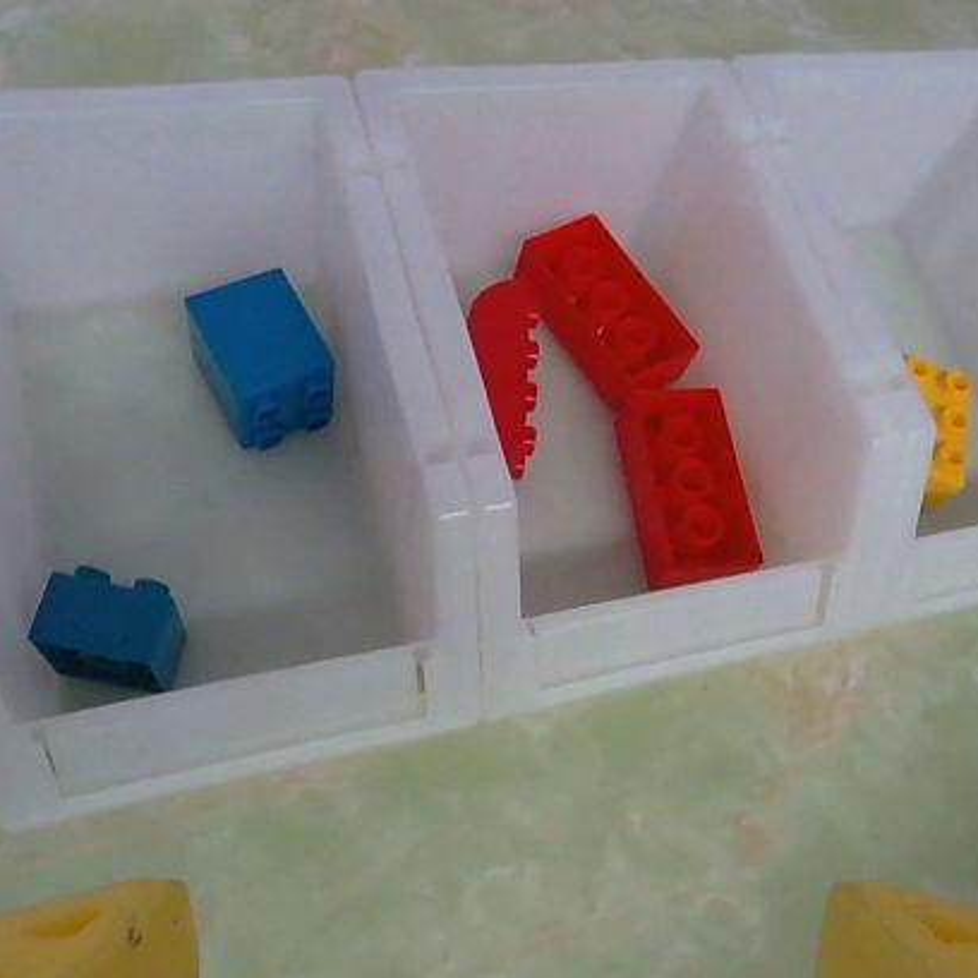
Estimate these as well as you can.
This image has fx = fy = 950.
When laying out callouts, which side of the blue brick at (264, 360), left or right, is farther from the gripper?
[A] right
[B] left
B
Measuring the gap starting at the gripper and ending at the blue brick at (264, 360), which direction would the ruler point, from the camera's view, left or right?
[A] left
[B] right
A
